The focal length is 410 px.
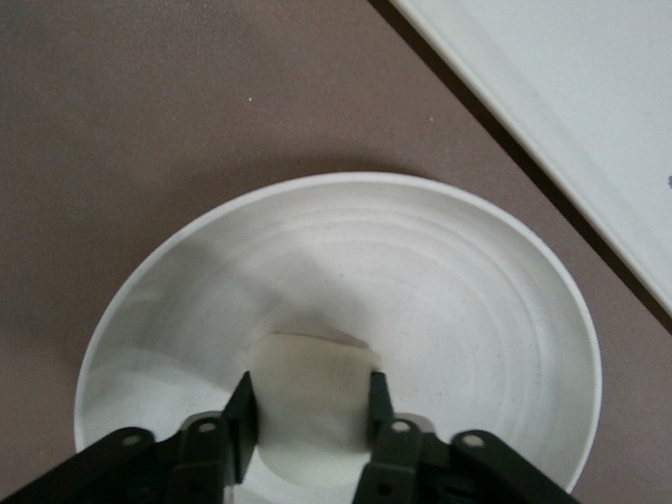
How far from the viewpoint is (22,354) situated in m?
0.155

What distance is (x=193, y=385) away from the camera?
0.162 metres

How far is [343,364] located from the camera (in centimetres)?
14.4

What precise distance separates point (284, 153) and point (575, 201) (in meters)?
0.116

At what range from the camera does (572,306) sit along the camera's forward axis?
0.144m

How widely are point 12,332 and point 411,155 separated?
0.538 ft

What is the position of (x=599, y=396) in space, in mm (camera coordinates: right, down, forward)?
(99, 53, 153)

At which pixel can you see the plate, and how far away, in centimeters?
[474,294], 15.8 centimeters

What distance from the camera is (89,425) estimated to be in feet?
0.480

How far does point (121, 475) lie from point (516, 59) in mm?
175

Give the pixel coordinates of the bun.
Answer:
[313, 404]

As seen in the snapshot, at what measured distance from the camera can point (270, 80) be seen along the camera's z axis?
13.8 centimetres

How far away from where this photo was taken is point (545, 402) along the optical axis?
165mm

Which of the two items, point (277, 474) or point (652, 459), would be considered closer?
point (277, 474)

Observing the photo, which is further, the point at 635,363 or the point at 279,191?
the point at 635,363

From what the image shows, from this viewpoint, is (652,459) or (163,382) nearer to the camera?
(163,382)

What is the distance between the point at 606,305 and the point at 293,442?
0.145 meters

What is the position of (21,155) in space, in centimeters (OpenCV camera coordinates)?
(-10.7, -3.4, 13.6)

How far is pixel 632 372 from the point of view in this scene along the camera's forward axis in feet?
0.618
